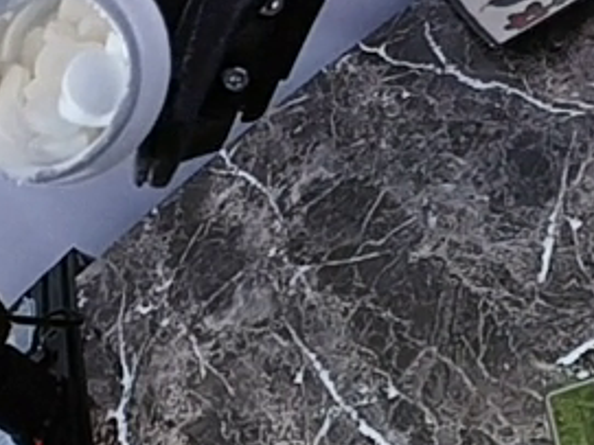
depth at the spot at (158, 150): 127 mm
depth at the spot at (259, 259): 555 mm
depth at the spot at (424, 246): 462 mm
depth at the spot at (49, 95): 87 mm
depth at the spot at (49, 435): 562 mm
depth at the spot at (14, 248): 749 mm
